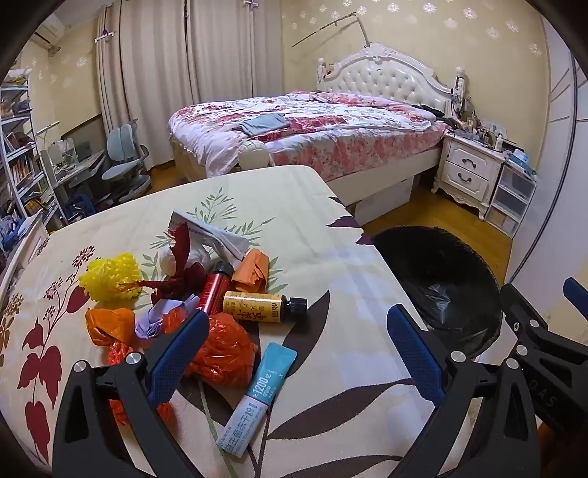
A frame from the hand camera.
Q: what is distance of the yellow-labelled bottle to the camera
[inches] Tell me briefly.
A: Its depth is about 6.8 inches.
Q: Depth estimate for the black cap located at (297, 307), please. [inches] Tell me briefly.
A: Roughly 6.9 inches.
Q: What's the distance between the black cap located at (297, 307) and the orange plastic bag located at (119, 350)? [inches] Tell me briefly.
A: Looks like 6.2 inches.
